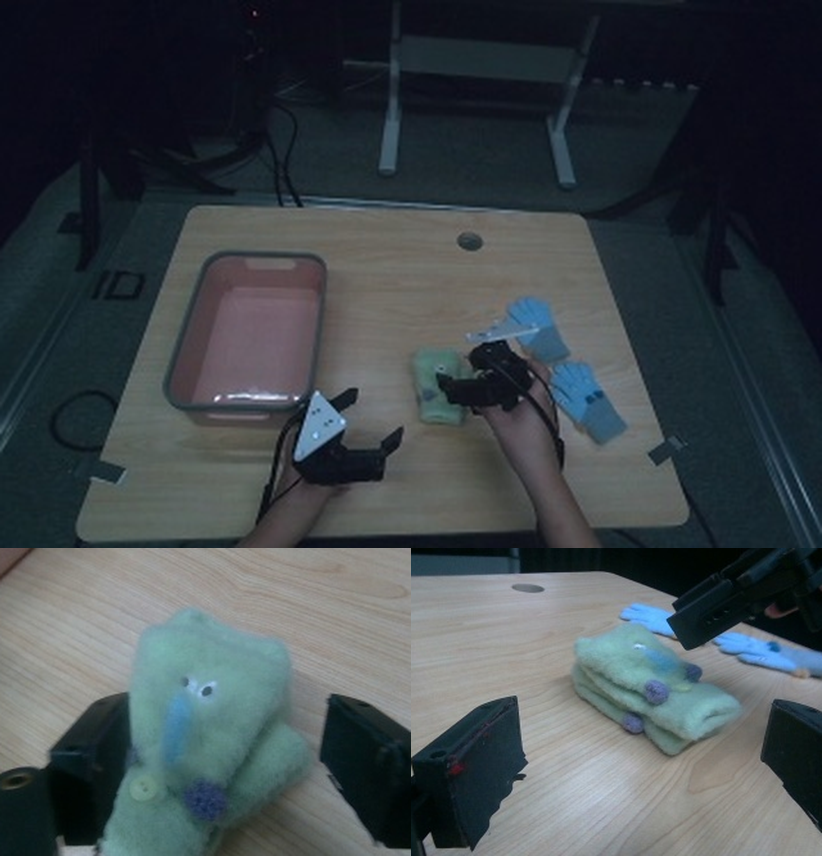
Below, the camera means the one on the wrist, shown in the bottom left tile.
If I'm looking through this camera, how far away is the green gloves seen at <208, 709> (centimetres)? Just the number.
Answer:
12.6
Along the viewing direction, how far away is the surface at <211, 807> (centimetres)? Just the number.
Answer:
12.0
Estimate how far from the lens the surface at <89, 610> is. Measure in centimetres. Just the number.
Answer:
21.0
Which is further off, the surface at <253, 572> or the surface at <221, 709>?
Answer:
surface at <253, 572>
I want the one farther from the camera, the surface at <68, 562> or the surface at <192, 681>.
Answer:
surface at <68, 562>
From the surface at <221, 709>, how far is the green gloves seen at <208, 709> (centimetres)? Just the number.
Answer:
0.5
Find the distance between the surface at <6, 731> and the camera. Measure in centimetres. Just the number.
Answer:
17.8
Give the 3D distance separating the surface at <192, 681> and the surface at <89, 610>. Measure in centimetres. Just the number.
Answer:
11.9
